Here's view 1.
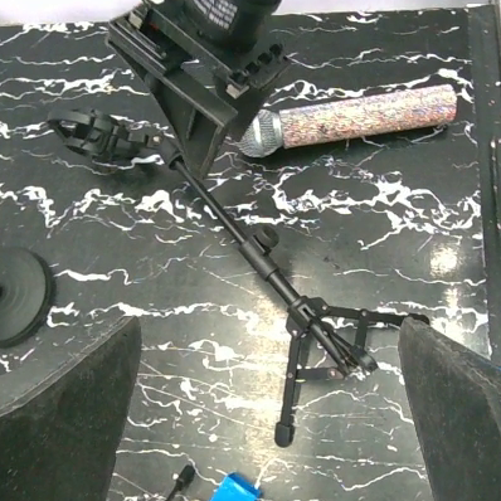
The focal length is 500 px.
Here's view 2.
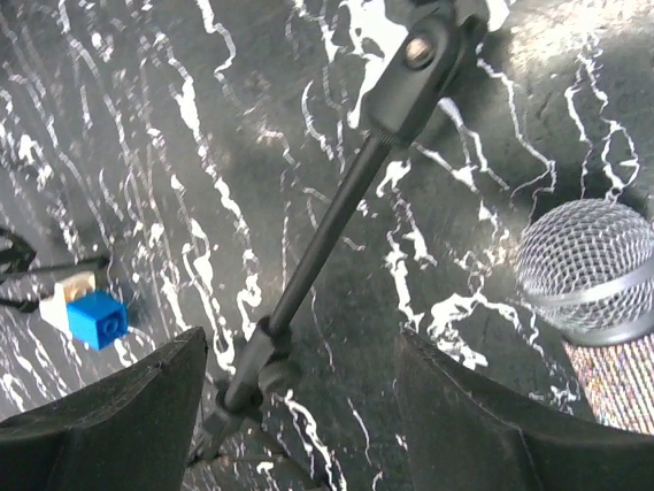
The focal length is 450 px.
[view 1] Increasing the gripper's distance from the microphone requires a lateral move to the left.
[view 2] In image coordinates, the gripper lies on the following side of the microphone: left.
